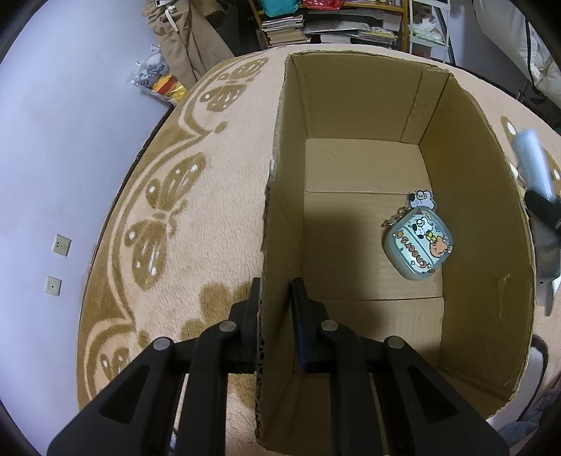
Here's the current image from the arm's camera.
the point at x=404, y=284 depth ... 0.159 m
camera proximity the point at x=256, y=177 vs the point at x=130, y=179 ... The point at x=256, y=177
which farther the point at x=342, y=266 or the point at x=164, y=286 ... The point at x=164, y=286
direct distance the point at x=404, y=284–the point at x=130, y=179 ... 0.432 m
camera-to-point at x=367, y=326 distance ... 0.153 m
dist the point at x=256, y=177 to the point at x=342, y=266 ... 0.129 m
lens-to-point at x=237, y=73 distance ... 0.358 m
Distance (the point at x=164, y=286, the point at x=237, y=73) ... 0.415 m
